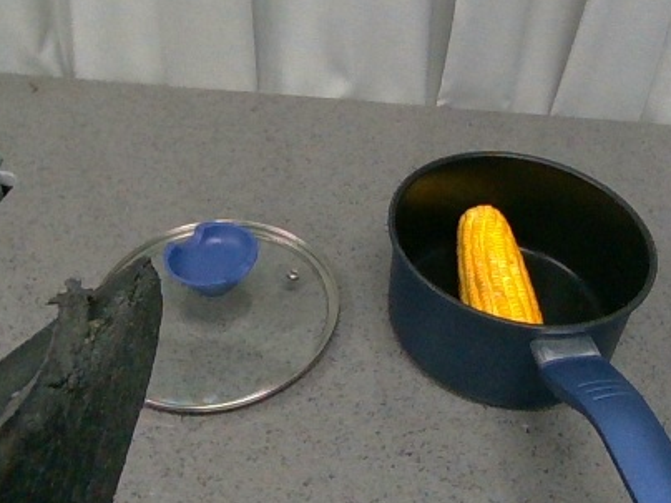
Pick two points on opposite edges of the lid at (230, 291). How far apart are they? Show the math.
Actual size ≈ 12.4 cm
Opposite edges: (216, 221), (254, 403)
Apparent size = sqrt((254 - 216)^2 + (403 - 221)^2) = 186 px
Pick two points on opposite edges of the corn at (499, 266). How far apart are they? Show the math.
Actual size ≈ 4.1 cm
Opposite edges: (460, 279), (522, 260)
Apparent size = sqrt((522 - 460)^2 + (279 - 260)^2) = 65 px
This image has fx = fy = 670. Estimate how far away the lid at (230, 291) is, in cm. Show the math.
Distance = focal length * actual size / apparent size = 670 * 12.4 / 186 = 44.7 cm
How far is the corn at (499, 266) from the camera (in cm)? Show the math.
Distance = focal length * actual size / apparent size = 670 * 4.1 / 65 = 42.3 cm
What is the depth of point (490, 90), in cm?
71.2
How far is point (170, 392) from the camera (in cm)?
40.4
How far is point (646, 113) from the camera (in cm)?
72.4
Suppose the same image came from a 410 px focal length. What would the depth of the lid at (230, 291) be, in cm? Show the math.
Distance = focal length * actual size / apparent size = 410 * 12.4 / 186 = 27.3 cm
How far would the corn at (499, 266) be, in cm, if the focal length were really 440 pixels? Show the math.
Distance = focal length * actual size / apparent size = 440 * 4.1 / 65 = 27.8 cm
